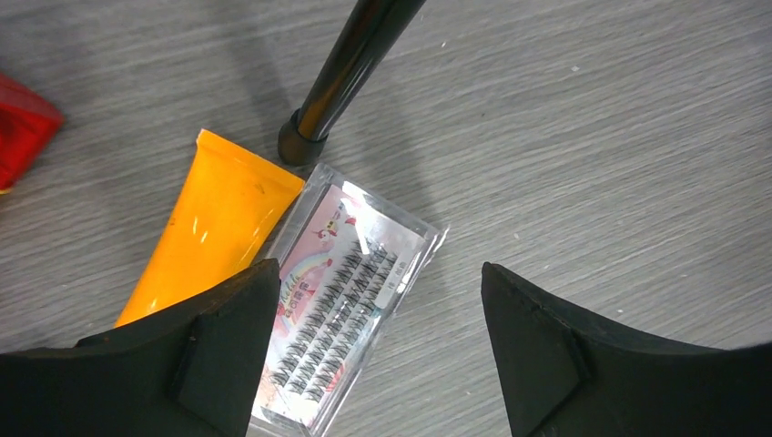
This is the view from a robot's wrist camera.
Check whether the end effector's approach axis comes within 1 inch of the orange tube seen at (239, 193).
Nope
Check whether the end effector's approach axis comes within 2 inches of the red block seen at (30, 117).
Nope
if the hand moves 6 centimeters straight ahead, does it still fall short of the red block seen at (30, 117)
Nope
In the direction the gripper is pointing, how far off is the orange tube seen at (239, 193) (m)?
0.031
